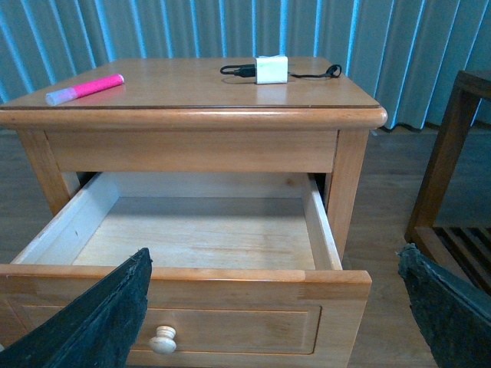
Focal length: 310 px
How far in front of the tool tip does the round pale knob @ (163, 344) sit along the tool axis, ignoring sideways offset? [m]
0.092 m
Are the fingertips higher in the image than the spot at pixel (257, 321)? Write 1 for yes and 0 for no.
1
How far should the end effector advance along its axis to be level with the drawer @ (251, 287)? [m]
0.107 m
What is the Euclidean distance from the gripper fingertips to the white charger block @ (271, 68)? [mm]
398 mm
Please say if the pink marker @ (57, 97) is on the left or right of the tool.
left
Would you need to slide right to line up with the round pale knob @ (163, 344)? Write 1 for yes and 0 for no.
0
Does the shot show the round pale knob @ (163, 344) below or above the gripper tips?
below
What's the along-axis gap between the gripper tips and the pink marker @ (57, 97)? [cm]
30.0 cm
